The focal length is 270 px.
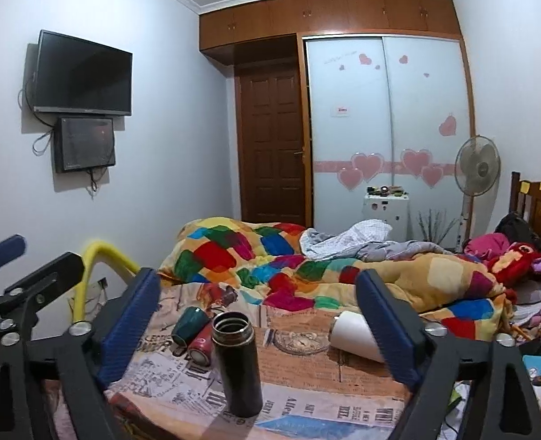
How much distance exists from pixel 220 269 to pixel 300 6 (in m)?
2.355

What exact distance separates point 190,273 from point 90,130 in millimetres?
976

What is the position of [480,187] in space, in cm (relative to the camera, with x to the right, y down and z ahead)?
(146.9, -19.1, 149.3)

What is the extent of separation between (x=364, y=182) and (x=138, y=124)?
1.856m

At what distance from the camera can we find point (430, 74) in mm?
1821

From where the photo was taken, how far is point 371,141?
215.2cm

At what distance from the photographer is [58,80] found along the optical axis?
927 millimetres

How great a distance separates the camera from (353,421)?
1.167 feet

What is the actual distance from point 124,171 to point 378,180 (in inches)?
77.81

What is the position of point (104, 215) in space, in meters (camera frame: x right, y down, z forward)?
(-0.998, -0.012, 1.440)

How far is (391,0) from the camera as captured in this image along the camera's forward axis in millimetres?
1685

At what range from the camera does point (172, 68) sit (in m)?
1.947

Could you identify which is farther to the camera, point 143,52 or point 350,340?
point 143,52

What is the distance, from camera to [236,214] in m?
3.357

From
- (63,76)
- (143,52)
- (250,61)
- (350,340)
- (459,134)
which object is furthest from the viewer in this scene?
(250,61)

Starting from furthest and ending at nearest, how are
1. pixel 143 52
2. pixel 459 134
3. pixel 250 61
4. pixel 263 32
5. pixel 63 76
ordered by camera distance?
1. pixel 250 61
2. pixel 263 32
3. pixel 459 134
4. pixel 143 52
5. pixel 63 76

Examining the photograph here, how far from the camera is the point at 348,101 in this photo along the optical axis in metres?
2.120

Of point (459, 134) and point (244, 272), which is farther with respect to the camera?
point (459, 134)

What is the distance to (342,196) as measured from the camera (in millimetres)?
2342

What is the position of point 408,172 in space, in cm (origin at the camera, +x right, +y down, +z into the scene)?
(118.2, -38.3, 210.4)

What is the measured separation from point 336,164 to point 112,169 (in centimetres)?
175.6

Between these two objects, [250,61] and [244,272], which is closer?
[244,272]

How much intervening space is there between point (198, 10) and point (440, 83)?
242.8cm
